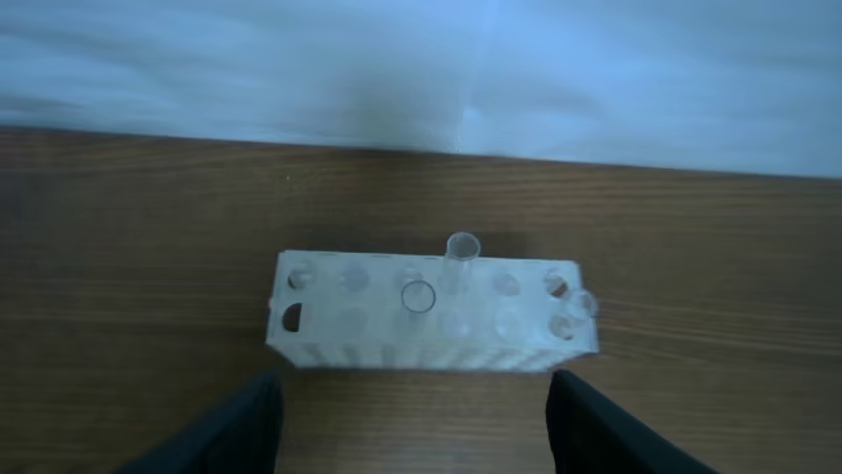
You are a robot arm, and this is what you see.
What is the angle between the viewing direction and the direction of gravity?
26°
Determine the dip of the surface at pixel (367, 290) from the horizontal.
14°
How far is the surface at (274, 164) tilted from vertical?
90°
